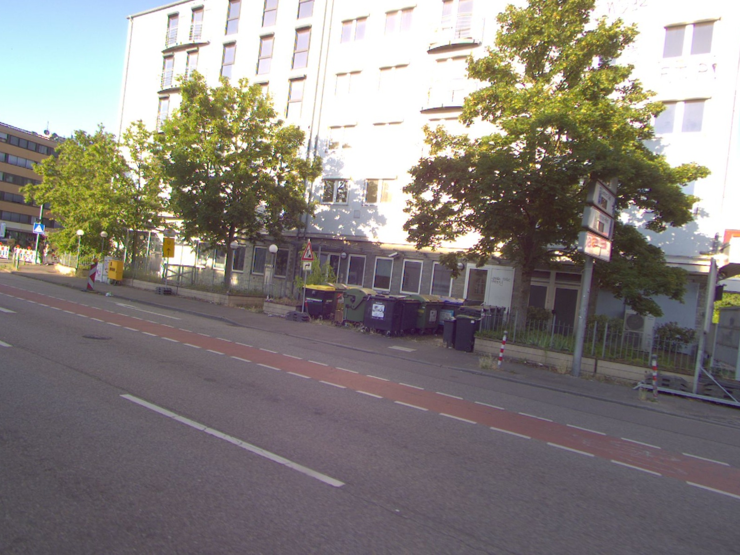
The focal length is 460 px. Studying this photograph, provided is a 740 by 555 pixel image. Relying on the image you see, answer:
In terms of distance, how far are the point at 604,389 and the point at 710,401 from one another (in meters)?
2.23

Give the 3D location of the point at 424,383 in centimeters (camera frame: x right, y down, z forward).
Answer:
(105, 196, 881)

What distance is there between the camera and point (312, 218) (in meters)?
24.9

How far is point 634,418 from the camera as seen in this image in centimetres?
841

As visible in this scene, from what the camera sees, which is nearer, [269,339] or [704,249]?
[269,339]

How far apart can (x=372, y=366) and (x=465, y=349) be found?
5.12 meters

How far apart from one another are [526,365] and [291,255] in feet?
51.2

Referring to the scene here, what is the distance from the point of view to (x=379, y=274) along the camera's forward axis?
23033 mm

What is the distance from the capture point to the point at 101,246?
93.3ft

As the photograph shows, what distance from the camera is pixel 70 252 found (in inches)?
1137

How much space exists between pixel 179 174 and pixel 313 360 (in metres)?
12.4

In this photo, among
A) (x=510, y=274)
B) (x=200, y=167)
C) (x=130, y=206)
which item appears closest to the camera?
(x=200, y=167)

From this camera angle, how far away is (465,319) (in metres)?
14.3

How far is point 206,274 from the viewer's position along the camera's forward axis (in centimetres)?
2818

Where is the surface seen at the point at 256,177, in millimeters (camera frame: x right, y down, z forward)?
(-4786, -4058, 19088)

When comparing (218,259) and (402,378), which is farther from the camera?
(218,259)

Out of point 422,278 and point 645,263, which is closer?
point 645,263

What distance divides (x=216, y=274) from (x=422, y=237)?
53.4ft

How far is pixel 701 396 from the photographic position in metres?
11.1

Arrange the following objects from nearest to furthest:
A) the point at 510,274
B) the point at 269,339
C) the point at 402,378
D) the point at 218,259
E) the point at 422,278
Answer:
the point at 402,378 < the point at 269,339 < the point at 510,274 < the point at 422,278 < the point at 218,259

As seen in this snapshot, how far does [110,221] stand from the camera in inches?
958

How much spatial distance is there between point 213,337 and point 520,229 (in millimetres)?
8805

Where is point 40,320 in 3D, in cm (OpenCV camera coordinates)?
(-715, 90, 949)
